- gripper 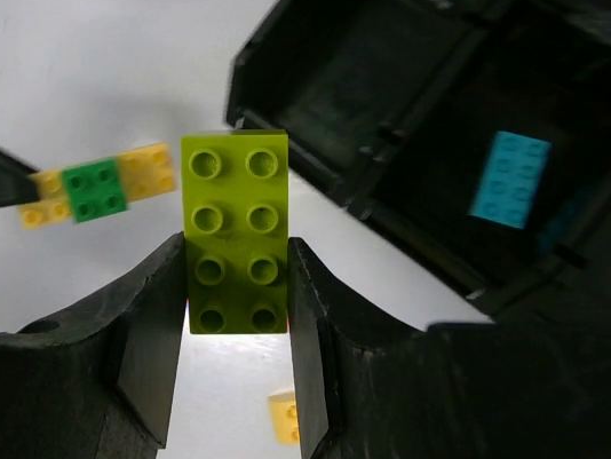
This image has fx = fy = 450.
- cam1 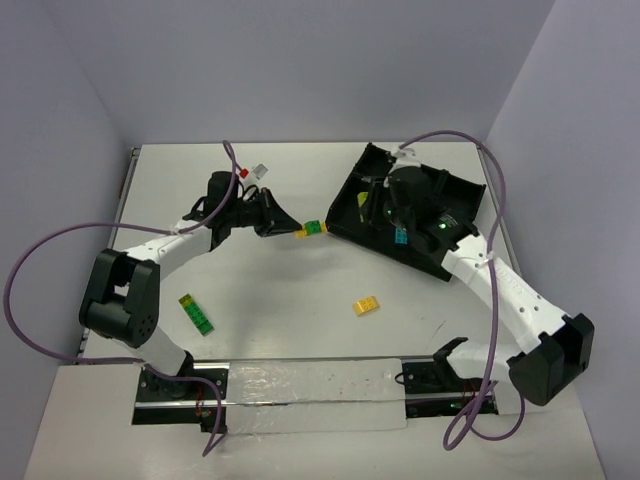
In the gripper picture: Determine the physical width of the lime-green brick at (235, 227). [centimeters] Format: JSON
{"answer_cm": 3}
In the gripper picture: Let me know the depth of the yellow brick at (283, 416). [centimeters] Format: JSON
{"answer_cm": 35}
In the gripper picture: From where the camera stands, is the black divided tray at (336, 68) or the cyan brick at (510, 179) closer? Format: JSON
{"answer": "cyan brick"}
